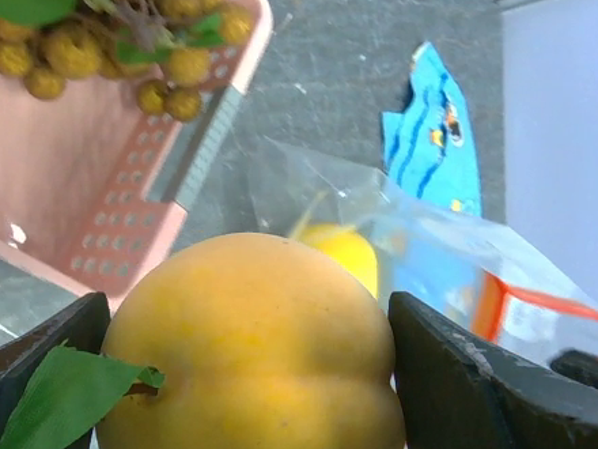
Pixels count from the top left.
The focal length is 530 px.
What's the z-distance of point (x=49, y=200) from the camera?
That's 11.7 inches.

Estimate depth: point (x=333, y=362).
Roughly 4.2 inches.

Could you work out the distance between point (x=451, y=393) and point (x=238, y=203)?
My estimate is 13.0 inches.

